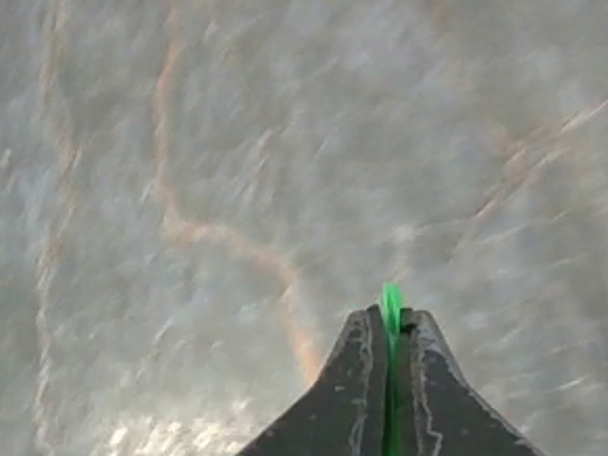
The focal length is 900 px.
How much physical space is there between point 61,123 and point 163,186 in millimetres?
45

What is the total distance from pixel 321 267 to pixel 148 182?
0.222 feet

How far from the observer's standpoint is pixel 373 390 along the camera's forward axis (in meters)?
0.11

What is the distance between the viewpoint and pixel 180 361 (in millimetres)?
294

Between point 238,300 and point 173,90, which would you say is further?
point 173,90

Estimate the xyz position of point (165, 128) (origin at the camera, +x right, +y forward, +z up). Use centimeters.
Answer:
(-4.8, 32.8, 3.6)

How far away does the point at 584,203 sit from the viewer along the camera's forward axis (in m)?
0.31

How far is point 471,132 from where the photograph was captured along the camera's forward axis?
0.33 m

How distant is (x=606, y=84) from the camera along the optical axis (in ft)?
1.09

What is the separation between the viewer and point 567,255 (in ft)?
1.00

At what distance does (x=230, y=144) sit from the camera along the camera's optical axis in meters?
0.33

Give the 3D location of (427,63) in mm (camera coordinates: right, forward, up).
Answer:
(47, 337, 62)

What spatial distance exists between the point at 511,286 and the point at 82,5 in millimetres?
192

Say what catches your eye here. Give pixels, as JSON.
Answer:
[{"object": "green key", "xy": [390, 294]}]

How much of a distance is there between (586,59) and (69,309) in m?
0.21

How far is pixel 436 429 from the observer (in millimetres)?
92

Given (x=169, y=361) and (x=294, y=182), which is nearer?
(x=169, y=361)

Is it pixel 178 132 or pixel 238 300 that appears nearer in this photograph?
pixel 238 300
